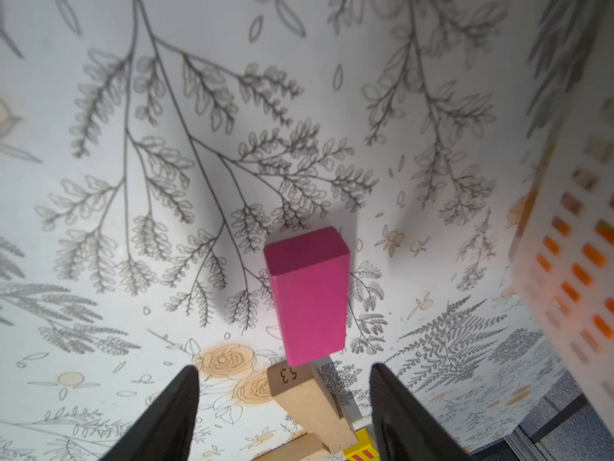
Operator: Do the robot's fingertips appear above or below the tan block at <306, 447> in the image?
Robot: above
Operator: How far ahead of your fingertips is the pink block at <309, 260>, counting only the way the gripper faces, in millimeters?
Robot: 11mm
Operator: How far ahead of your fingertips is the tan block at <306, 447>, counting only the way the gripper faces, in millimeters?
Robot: 52mm
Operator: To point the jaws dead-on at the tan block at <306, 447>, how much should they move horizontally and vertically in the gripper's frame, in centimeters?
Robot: 2.1cm right, 16.0cm down
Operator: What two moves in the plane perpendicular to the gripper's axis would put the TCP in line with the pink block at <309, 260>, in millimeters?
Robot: 9mm right, 40mm up
